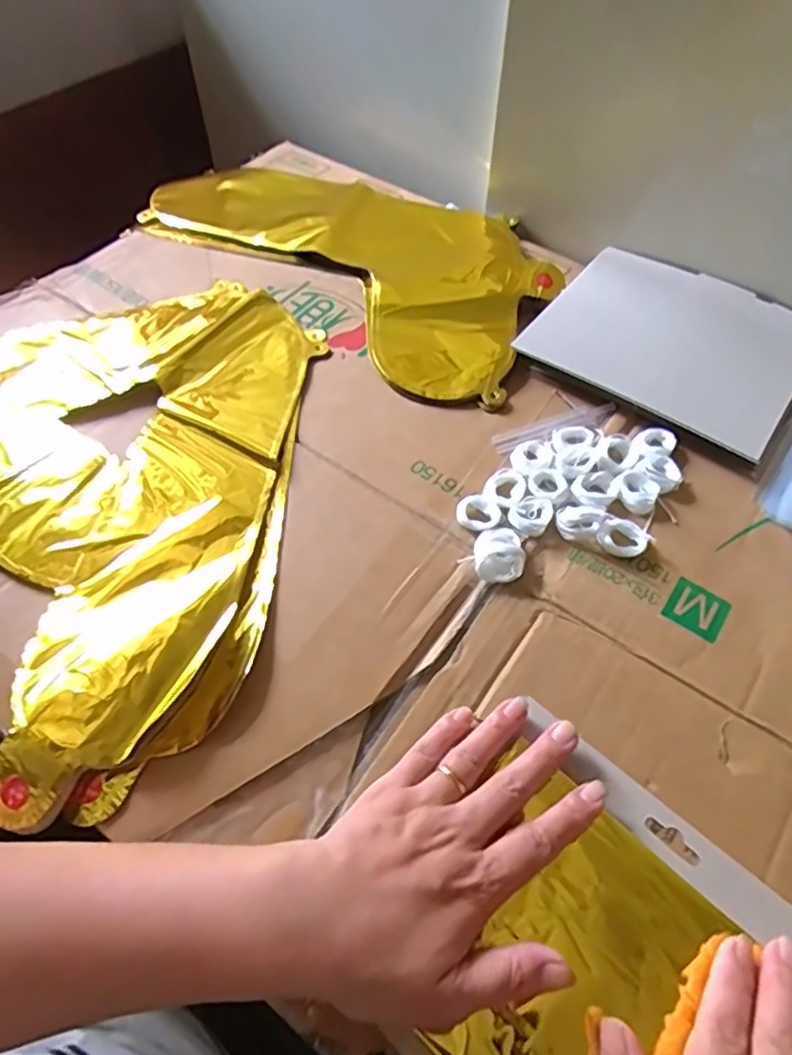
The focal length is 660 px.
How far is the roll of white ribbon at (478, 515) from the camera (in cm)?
42.9
